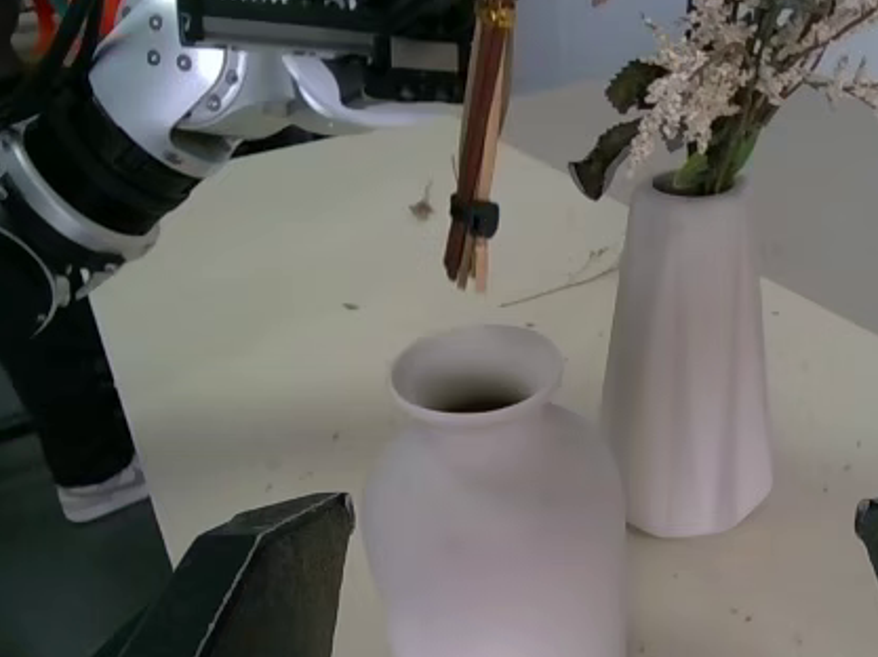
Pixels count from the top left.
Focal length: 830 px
Q1. What would you say the width of the taller vase at (685, 386) is? Give it in inches. Format: JSON
A1. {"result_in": 2.4}

